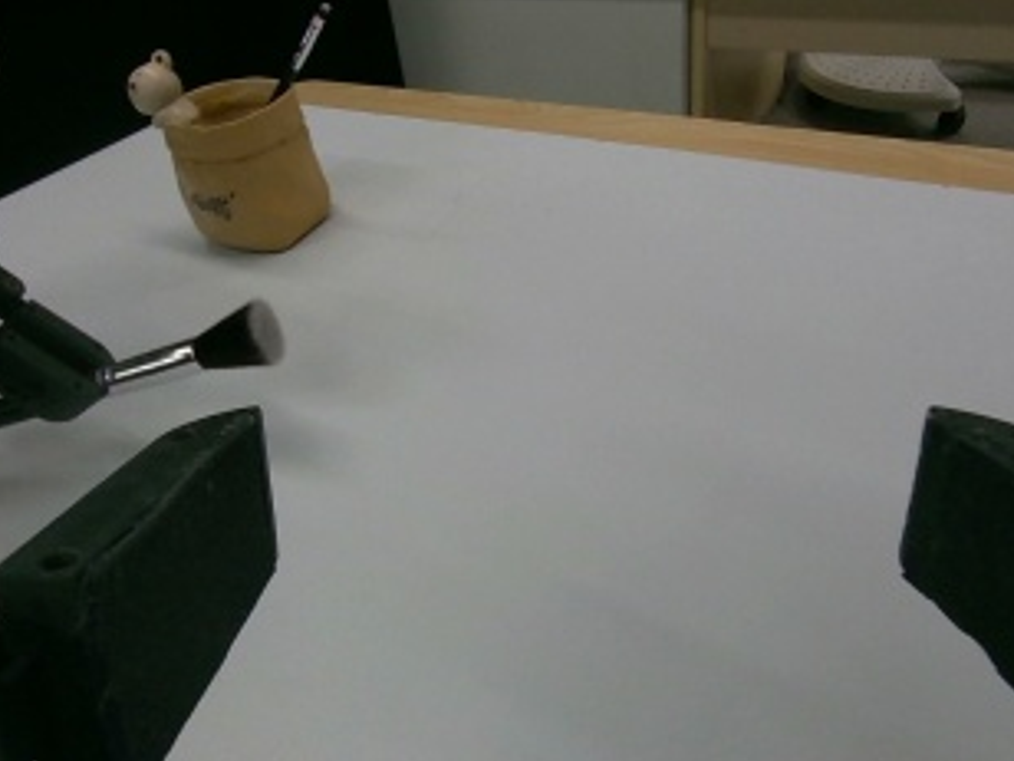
the pouch max extent: 10.4 centimetres
the pouch width, estimated: 7.4 centimetres
range to the pouch: 38.4 centimetres
